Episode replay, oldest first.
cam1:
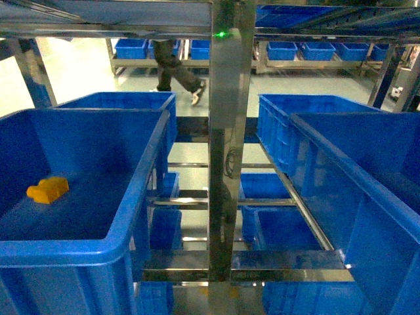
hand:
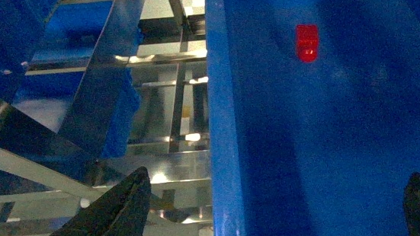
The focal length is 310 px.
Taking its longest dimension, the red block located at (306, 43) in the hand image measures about 6.1 cm.
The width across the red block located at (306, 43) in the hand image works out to 3.5 cm.
